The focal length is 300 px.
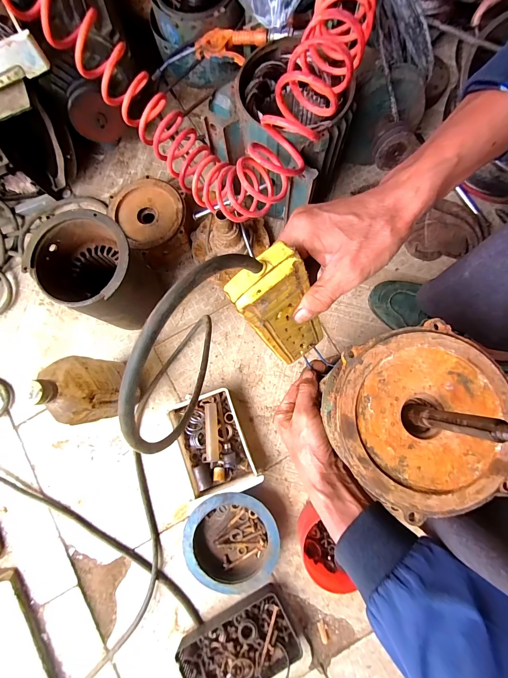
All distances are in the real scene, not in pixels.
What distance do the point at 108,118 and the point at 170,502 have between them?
714 mm

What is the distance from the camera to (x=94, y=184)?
64.0cm

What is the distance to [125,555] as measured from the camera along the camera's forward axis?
0.51 m

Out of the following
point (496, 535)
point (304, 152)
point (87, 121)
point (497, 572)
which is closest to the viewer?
point (497, 572)

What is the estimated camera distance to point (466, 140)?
202 millimetres

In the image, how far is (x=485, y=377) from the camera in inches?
9.78

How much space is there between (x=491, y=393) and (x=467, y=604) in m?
0.16

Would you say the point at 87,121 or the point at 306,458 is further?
the point at 87,121

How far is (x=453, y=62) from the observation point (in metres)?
0.66

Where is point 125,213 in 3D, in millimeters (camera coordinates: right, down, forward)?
(-244, -238, 559)

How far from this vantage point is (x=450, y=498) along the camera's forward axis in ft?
0.77

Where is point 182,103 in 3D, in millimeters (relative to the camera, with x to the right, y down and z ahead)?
(-160, -526, 660)

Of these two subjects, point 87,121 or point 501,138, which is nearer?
point 501,138

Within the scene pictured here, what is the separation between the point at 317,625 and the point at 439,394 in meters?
0.49

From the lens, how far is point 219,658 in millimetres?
467

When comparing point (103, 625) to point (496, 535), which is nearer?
point (496, 535)

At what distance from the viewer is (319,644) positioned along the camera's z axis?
1.603 ft

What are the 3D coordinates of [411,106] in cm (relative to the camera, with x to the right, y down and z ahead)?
(26.9, -39.7, 50.4)

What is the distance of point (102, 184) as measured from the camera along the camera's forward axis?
2.096 feet

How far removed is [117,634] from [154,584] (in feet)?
0.30

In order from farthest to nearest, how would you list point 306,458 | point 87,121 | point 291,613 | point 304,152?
point 87,121 > point 291,613 > point 304,152 > point 306,458

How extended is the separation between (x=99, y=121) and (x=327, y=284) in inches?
22.98

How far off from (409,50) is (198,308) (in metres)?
0.53
